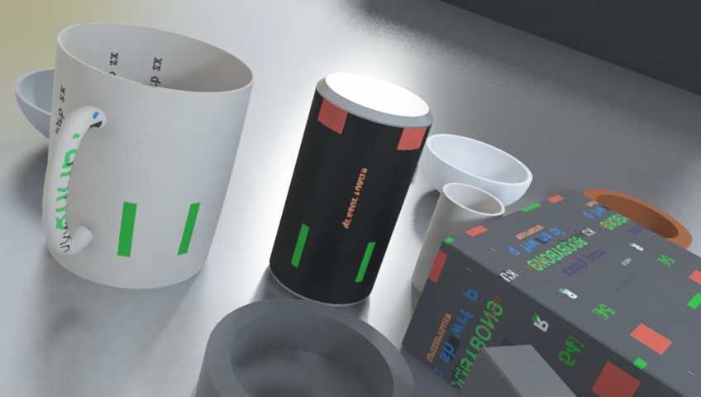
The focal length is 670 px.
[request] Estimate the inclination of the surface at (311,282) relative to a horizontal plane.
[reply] roughly 90°
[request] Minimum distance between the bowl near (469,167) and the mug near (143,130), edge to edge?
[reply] roughly 21 cm
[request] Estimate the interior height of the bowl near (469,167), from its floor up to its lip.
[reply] roughly 4 cm
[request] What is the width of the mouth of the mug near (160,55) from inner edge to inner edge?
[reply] roughly 9 cm
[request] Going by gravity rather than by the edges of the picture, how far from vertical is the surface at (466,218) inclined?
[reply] roughly 0°
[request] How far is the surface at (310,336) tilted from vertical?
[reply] roughly 0°
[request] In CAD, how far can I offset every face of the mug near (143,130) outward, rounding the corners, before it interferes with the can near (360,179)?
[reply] roughly 3 cm
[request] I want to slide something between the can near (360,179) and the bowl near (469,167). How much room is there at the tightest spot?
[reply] roughly 14 cm
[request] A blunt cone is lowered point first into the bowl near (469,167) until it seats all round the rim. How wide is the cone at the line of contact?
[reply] roughly 9 cm
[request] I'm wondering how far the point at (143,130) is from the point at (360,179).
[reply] roughly 11 cm
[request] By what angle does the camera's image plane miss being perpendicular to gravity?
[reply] roughly 65°
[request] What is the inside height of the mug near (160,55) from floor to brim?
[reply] roughly 11 cm
